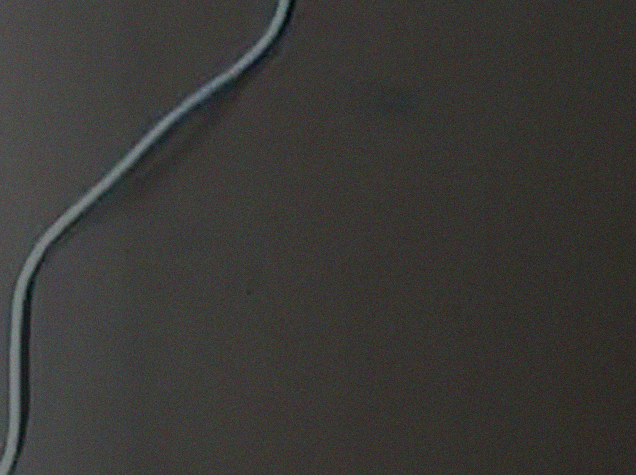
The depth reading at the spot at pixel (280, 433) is 61.2 centimetres.
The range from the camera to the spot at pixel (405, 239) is 61.8 centimetres.
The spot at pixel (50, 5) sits 59.3 centimetres from the camera.
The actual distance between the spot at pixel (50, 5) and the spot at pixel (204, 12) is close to 10.0 centimetres.
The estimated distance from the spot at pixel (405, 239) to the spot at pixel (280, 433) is 15.4 centimetres.
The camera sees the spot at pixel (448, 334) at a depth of 62.2 centimetres.
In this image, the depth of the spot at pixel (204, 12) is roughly 60.3 centimetres.
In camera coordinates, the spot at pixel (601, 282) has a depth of 63.1 centimetres.
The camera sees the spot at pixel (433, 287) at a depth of 62.0 centimetres.
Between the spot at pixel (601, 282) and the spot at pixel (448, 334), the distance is 10.8 centimetres.
